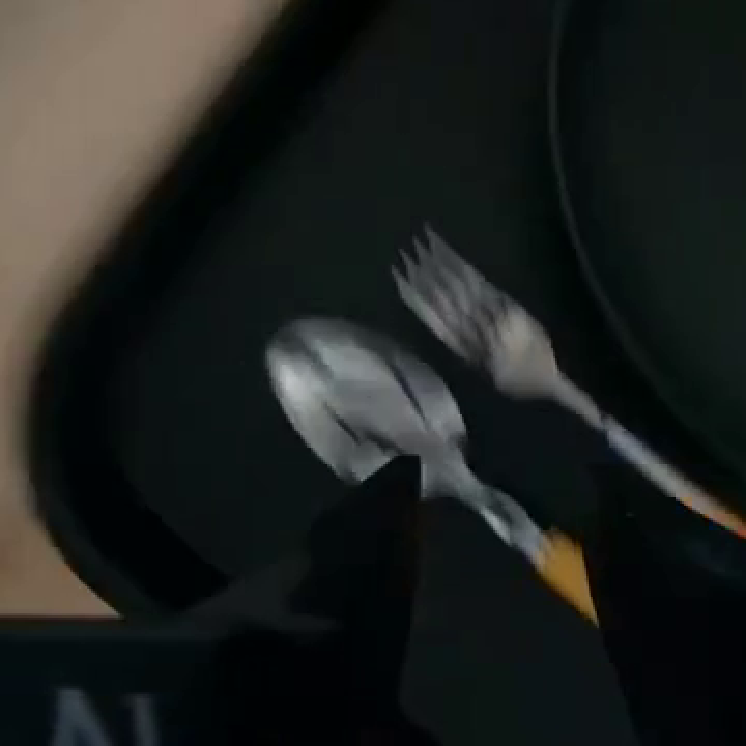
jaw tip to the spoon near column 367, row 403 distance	109 millimeters
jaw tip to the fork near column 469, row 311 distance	108 millimeters
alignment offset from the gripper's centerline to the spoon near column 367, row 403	36 millimeters to the left; 24 millimeters down
